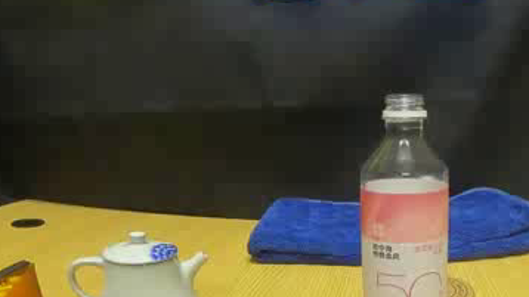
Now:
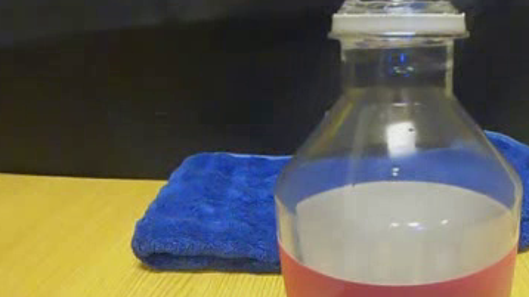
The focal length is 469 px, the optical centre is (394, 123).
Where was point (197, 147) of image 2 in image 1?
[281, 194]
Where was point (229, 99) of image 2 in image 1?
[306, 162]
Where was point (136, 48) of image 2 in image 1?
[239, 122]
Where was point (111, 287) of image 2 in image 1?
[233, 270]
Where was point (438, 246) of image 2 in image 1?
[413, 188]
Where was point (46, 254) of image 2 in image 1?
hidden
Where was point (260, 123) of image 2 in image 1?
[328, 179]
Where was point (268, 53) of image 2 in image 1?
[335, 131]
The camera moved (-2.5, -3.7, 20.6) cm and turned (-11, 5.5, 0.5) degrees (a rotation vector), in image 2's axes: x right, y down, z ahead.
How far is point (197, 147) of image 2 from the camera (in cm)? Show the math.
Same point in image 1: (281, 194)
Lens distortion: too large to triangulate
Estimated depth ≈ 47.9 cm
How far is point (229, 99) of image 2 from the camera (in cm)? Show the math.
Same point in image 1: (306, 162)
Lens distortion: too large to triangulate
Estimated depth ≈ 46.9 cm
